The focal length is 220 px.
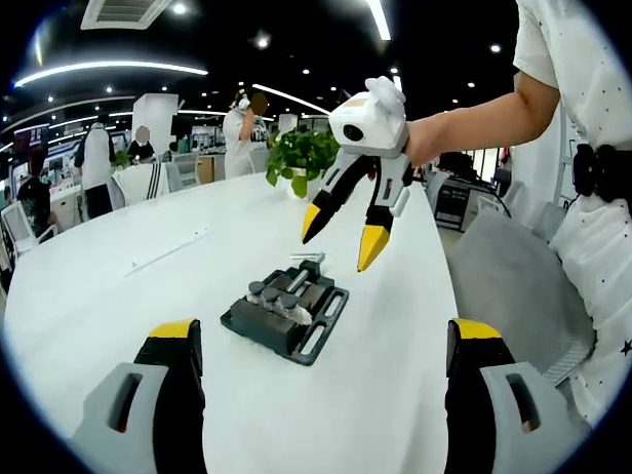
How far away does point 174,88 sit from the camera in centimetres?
391.7

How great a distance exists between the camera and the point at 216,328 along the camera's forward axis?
25.0 centimetres

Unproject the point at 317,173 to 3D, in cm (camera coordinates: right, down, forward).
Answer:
(0.6, -24.8, 82.9)

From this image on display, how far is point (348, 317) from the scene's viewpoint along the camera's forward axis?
29.3 cm

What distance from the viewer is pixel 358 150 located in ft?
0.778

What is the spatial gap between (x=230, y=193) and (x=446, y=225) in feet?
9.855

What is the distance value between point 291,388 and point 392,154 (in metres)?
0.271

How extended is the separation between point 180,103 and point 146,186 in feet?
19.882

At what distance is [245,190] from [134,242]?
664mm

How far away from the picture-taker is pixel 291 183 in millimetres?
814

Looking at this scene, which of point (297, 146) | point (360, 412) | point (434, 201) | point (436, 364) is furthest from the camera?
point (434, 201)

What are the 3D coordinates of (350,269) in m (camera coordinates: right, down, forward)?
(0.067, 0.063, 0.415)

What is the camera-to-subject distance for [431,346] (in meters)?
0.234

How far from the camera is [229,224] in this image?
59.7 centimetres

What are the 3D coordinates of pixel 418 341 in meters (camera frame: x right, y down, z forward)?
(0.136, 0.142, 0.245)

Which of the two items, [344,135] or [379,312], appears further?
[379,312]

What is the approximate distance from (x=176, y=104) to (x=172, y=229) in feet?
20.707

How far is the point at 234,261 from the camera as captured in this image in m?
0.414

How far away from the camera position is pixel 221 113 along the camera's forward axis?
5.391m

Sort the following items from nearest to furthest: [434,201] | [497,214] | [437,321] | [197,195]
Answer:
[437,321] < [497,214] < [197,195] < [434,201]

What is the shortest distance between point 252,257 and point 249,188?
2.428 ft

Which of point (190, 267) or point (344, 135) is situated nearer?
point (344, 135)

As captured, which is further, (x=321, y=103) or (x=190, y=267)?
(x=321, y=103)
